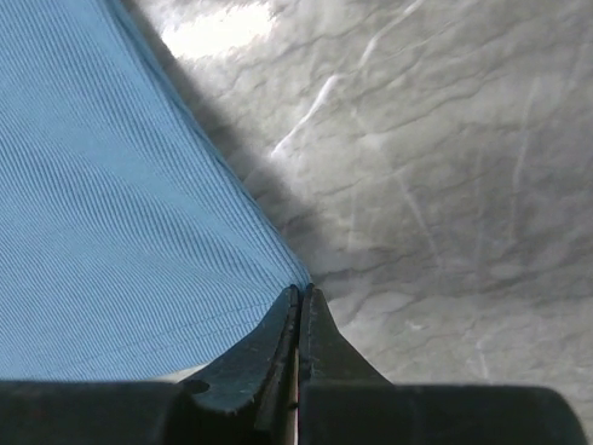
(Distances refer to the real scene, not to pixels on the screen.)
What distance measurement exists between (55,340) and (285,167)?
12.3 centimetres

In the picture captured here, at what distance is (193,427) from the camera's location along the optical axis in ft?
0.130

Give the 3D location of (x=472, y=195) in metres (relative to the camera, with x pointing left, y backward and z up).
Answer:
(-0.054, -0.144, 0.008)

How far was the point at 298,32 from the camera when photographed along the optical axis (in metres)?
0.137

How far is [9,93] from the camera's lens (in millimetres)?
158

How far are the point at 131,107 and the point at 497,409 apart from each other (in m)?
0.144

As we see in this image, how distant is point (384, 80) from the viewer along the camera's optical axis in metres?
0.137

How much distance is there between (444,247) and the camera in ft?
0.496

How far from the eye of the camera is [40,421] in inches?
1.28

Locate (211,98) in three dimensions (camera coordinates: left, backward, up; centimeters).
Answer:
(2.6, -14.8, 3.8)

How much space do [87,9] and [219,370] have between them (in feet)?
0.378

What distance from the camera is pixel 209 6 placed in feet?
0.457

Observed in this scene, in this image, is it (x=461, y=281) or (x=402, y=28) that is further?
(x=461, y=281)

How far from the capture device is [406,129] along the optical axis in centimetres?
14.1

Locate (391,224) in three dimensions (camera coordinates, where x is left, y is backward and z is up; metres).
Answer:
(-0.031, -0.152, -0.001)

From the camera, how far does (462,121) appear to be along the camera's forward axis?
0.449 feet

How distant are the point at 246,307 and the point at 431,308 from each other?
6.4 centimetres

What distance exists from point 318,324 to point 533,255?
0.080 m

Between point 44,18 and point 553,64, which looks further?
point 44,18

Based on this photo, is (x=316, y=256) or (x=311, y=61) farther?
(x=316, y=256)

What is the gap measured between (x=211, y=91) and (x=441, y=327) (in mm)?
109
